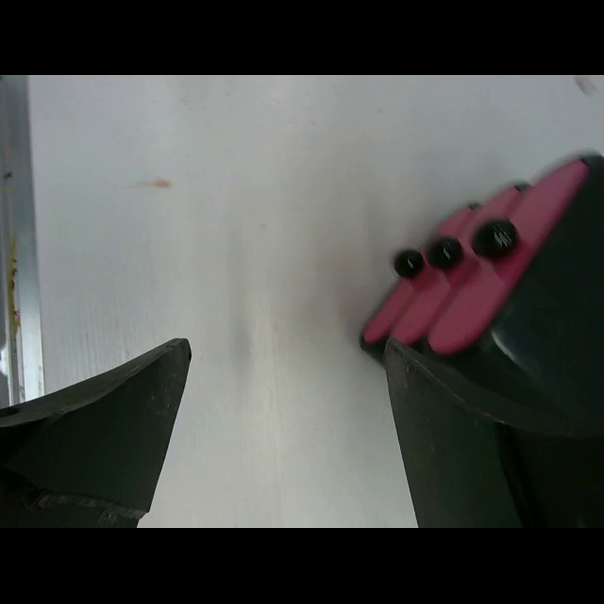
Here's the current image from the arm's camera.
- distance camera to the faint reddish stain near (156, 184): 0.35 m.
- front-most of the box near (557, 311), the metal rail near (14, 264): The box.
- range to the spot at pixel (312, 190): 0.39 m.
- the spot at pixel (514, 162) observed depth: 0.45 m.
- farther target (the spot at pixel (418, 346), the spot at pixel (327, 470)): The spot at pixel (327, 470).
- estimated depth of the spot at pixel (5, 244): 0.32 m.
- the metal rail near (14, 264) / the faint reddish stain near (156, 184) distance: 0.14 m.
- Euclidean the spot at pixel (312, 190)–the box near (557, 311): 0.25 m.
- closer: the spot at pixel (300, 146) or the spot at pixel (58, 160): The spot at pixel (58, 160).
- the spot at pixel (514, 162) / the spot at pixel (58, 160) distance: 0.50 m.
